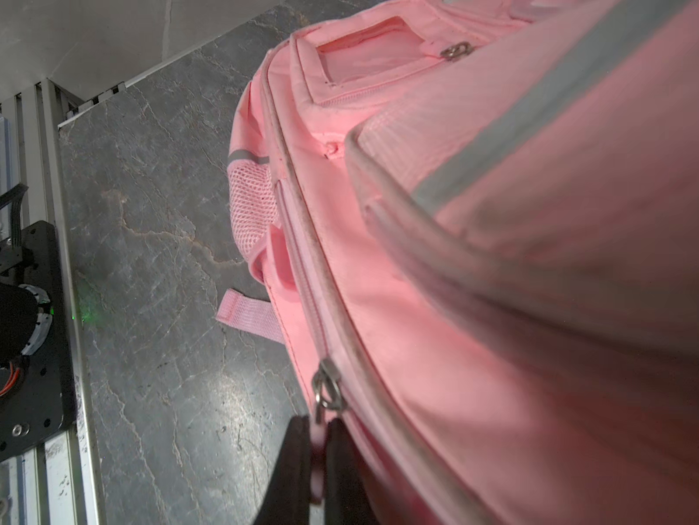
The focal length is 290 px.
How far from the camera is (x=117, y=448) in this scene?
8.38 inches

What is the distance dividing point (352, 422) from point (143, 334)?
0.237 metres

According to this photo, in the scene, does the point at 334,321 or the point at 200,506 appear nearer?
the point at 334,321

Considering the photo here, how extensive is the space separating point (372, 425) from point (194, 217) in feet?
0.847

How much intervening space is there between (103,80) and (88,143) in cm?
14.5

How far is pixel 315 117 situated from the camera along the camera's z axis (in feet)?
0.476

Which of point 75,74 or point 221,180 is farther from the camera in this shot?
point 75,74

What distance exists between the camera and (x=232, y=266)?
253 mm

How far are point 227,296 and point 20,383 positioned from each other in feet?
0.632

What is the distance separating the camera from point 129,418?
8.64 inches

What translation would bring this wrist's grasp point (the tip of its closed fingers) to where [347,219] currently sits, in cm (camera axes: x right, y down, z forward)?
(1.0, -6.5, 1.9)

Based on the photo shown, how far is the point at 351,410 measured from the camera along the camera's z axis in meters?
0.090

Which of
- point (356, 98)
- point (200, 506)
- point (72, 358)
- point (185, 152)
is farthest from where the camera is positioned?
point (185, 152)

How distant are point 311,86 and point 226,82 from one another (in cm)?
21.8

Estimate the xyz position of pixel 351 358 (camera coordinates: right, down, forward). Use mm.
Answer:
(0, 29, 94)

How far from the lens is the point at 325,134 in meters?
0.142

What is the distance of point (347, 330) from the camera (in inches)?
3.86

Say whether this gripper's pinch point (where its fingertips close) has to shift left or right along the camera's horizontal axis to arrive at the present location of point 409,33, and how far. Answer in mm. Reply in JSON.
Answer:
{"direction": "right", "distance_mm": 52}

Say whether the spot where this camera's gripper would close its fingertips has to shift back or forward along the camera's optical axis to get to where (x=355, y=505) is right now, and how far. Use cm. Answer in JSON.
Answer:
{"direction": "back", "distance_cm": 3.3}

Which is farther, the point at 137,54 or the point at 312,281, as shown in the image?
the point at 137,54

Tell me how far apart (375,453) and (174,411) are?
0.208 m

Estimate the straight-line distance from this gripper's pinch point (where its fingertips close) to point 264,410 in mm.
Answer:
144

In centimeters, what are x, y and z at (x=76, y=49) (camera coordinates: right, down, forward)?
(-35.8, -26.2, 34.5)

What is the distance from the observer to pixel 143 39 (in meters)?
0.375

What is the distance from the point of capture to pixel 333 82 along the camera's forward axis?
0.618ft

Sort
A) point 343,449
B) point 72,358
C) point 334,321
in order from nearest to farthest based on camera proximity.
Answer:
1. point 343,449
2. point 334,321
3. point 72,358

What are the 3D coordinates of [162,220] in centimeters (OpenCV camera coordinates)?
(-18.7, -3.9, 27.3)
